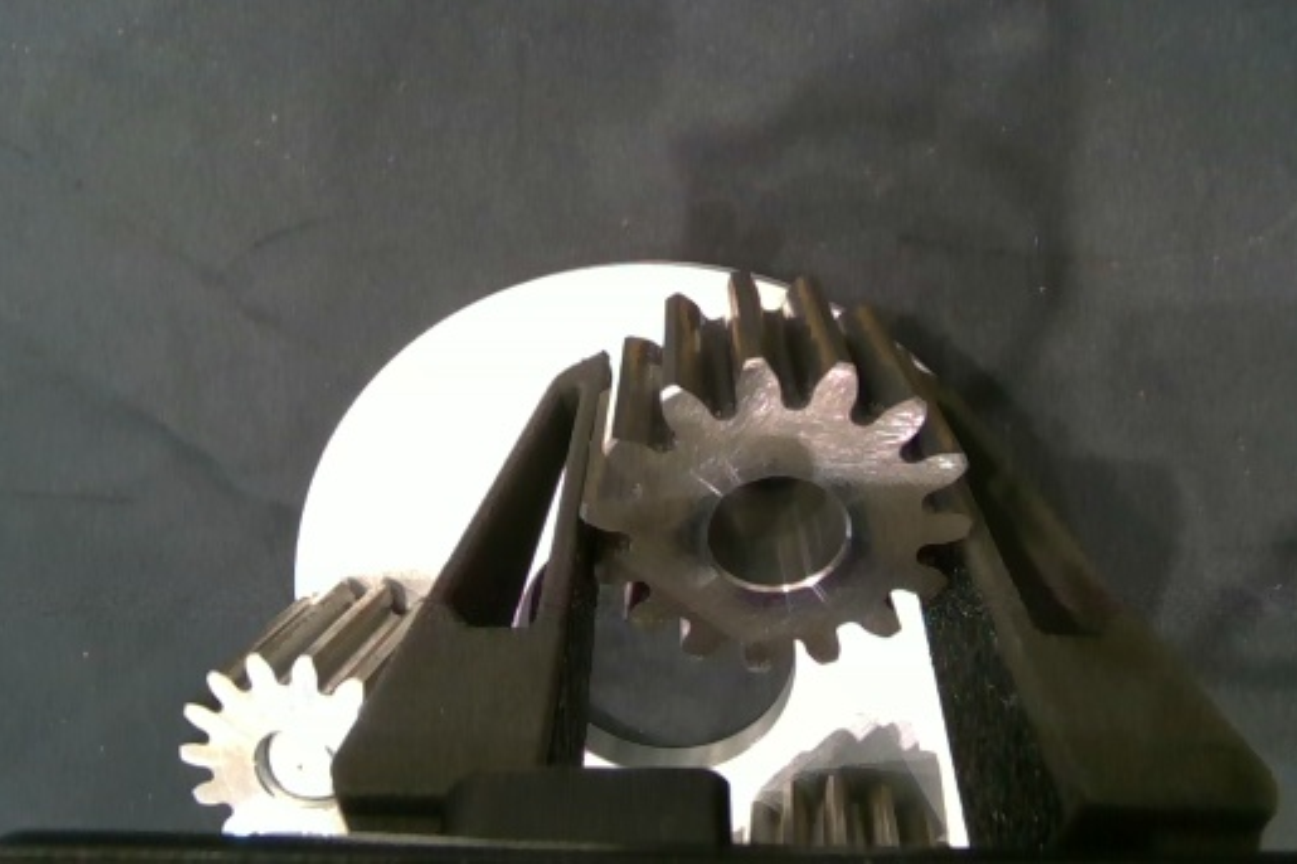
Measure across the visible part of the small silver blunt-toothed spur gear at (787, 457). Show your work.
True size ≈ 4.5 cm
Edges: (745, 656), (822, 299)
Apparent size = √((822 - 745)² + (656 - 299)²) = 365 px
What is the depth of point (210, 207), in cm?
14.1
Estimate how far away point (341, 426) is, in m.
0.15
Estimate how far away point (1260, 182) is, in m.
0.12
